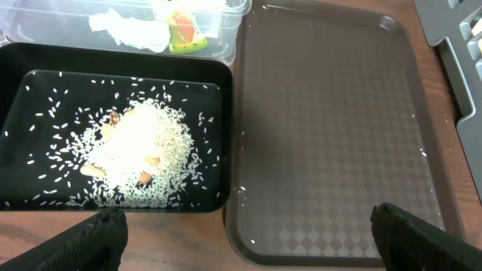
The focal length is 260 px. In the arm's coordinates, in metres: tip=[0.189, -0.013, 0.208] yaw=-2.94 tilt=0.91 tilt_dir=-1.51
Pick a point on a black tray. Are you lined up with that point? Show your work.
Black tray: at (2, 75)
Where the gripper would land if lowered straight down: (210, 238)
Gap right in the picture ≈ -0.252 m
Gap up in the picture ≈ 0.167 m
Picture right, in the arm's axes = (cos(yaw), sin(yaw)) = (cos(-2.94), sin(-2.94)) = (-0.980, -0.200)
Picture up, in the arm's axes = (-sin(yaw), cos(yaw)) = (0.200, -0.980)
Move = gap right × picture right + gap up × picture up = -0.252 × (-0.980, -0.200) + 0.167 × (0.200, -0.980) = (0.280, -0.113) m
New position = tip + move = (0.189, -0.013) + (0.280, -0.113) = (0.469, -0.126) m
Length of the move = √(0.280² + (-0.113)²) = 0.302 m
Lined up (within 0.02 m)? 0.302 ≥ 0.02, so no
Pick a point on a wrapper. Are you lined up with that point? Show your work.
Wrapper: at (177, 15)
Where the gripper would land if lowered straight down: (210, 238)
Gap right in the picture ≈ -0.061 m
Gap up in the picture ≈ 0.239 m
Picture right, in the arm's axes = (cos(yaw), sin(yaw)) = (cos(-2.94), sin(-2.94)) = (-0.980, -0.200)
Picture up, in the arm's axes = (-sin(yaw), cos(yaw)) = (0.200, -0.980)
Move = gap right × picture right + gap up × picture up = -0.061 × (-0.980, -0.200) + 0.239 × (0.200, -0.980) = (0.108, -0.222) m
New position = tip + move = (0.189, -0.013) + (0.108, -0.222) = (0.297, -0.235) m
Length of the move = √(0.108² + (-0.222)²) = 0.247 m
Lined up (within 0.02 m)? 0.247 ≥ 0.02, so no
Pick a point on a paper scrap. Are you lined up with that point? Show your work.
Paper scrap: at (129, 28)
Where the gripper would land if lowered straight down: (210, 238)
Gap right in the picture ≈ -0.122 m
Gap up in the picture ≈ 0.240 m
Picture right, in the arm's axes = (cos(yaw), sin(yaw)) = (cos(-2.94), sin(-2.94)) = (-0.980, -0.200)
Picture up, in the arm's axes = (-sin(yaw), cos(yaw)) = (0.200, -0.980)
Move = gap right × picture right + gap up × picture up = -0.122 × (-0.980, -0.200) + 0.240 × (0.200, -0.980) = (0.168, -0.211) m
New position = tip + move = (0.189, -0.013) + (0.168, -0.211) = (0.357, -0.224) m
Length of the move = √(0.168² + (-0.211)²) = 0.270 m
Lined up (within 0.02 m)? 0.270 ≥ 0.02, so no
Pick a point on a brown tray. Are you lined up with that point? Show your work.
Brown tray: at (335, 118)
Where the gripper would land if lowered straight down: (210, 238)
Gap right in the picture ≈ 0.166 m
Gap up in the picture ≈ 0.163 m
Picture right, in the arm's axes = (cos(yaw), sin(yaw)) = (cos(-2.94), sin(-2.94)) = (-0.980, -0.200)
Picture up, in the arm's axes = (-sin(yaw), cos(yaw)) = (0.200, -0.980)
Move = gap right × picture right + gap up × picture up = 0.166 × (-0.980, -0.200) + 0.163 × (0.200, -0.980) = (-0.130, -0.193) m
New position = tip + move = (0.189, -0.013) + (-0.130, -0.193) = (0.059, -0.206) m
Length of the move = √((-0.130)² + (-0.193)²) = 0.233 m
Lined up (within 0.02 m)? 0.233 ≥ 0.02, so no
